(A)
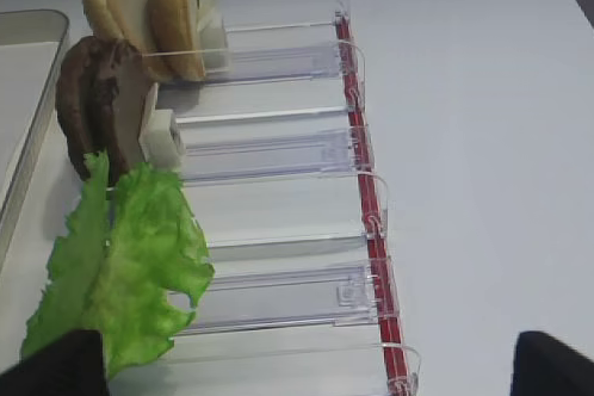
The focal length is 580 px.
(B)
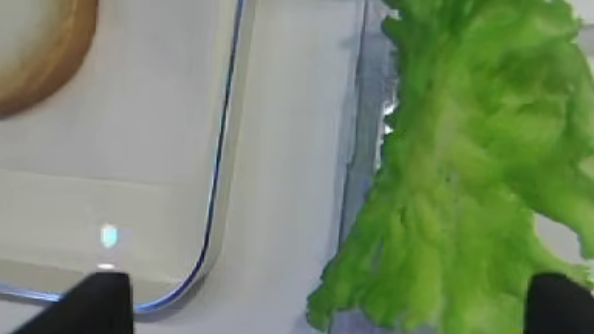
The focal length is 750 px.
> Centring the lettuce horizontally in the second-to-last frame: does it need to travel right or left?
Right.
